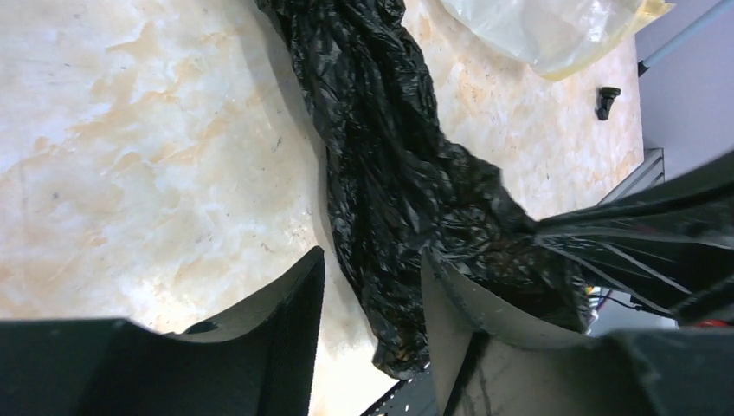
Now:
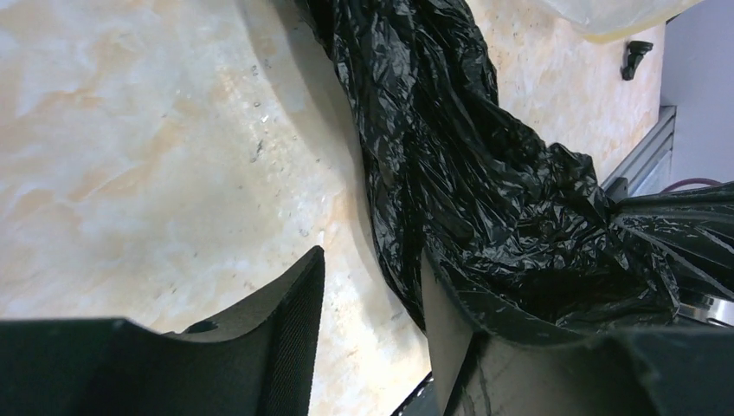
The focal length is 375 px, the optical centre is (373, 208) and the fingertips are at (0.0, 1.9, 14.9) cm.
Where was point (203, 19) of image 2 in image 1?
[247, 52]
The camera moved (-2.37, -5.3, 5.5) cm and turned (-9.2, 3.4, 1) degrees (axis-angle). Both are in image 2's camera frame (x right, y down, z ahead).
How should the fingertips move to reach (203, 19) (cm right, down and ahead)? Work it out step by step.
Match in image 1: (247, 52)
Lens distortion: small
Corrected for the turn = (247, 52) rotated by (9.2, -3.4, -1) degrees = (206, -27)
Parallax in y = -27 − 19 = -46 px
Pixels from centre = -27 − 208 = -235 px
Depth = (focal length × move down − pixels from centre × move ahead) ÷ parallax = (375 × (-5.3) − (-235) × 5.5) ÷ (-46) = (-1987.5 − (-1292.5)) ÷ (-46) = -695 ÷ (-46) = 15.1 cm
Right of the camera = (x − centre x) × depth ÷ focal length = (203 − 373) × 15.1 ÷ 375 = -6.8 cm
Down from the camera = (y − centre y) × depth ÷ focal length = (19 − 208) × 15.1 ÷ 375 = -7.6 cm
From the fingertips = (right, down, depth) − fingertips = (-6.8, -7.6, 15.1) − (0.0, 1.9, 14.9) = (-6.8, -9.5, 0.2) cm
Between the fingers? no
